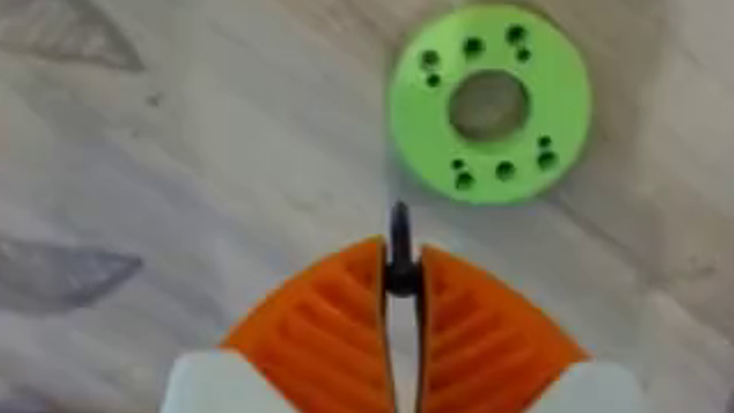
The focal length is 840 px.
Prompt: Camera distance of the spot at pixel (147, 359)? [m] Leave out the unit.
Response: 0.455

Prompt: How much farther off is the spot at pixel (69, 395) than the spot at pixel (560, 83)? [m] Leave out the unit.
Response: 0.102

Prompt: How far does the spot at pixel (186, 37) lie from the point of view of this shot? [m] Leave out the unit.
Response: 0.389

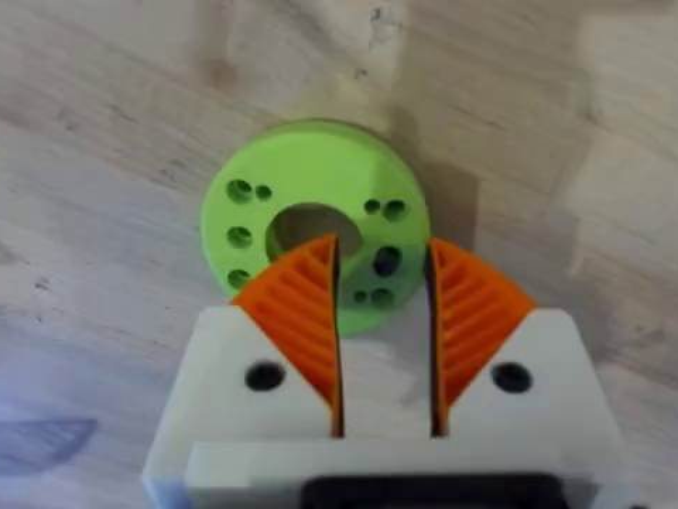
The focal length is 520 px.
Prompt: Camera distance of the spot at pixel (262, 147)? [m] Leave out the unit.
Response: 0.183

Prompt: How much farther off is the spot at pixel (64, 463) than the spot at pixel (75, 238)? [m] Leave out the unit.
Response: 0.075

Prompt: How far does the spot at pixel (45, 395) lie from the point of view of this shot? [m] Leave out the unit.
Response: 0.283

